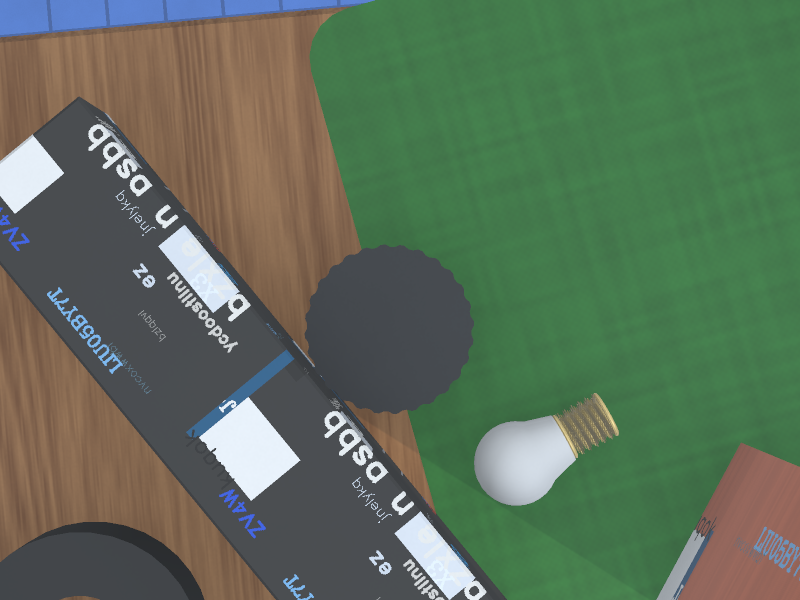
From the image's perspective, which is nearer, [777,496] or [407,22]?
[777,496]

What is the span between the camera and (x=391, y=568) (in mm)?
369

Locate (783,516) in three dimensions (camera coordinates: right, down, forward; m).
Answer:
(0.091, 0.052, 0.340)

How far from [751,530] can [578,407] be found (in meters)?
0.062

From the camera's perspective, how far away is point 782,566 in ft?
1.061

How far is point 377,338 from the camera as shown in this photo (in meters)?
0.389

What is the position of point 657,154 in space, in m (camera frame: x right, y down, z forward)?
(0.074, -0.042, 0.408)

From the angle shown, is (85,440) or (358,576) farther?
(85,440)

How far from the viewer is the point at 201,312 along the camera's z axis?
1.212ft

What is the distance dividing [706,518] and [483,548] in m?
0.063

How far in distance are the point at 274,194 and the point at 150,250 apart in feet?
0.169

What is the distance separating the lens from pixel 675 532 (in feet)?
1.339

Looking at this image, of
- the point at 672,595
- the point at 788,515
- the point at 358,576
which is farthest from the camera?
the point at 672,595

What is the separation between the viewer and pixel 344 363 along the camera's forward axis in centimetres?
38.9

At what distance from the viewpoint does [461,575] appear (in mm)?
369

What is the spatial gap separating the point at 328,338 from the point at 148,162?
0.246 feet

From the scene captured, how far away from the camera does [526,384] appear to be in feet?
1.339
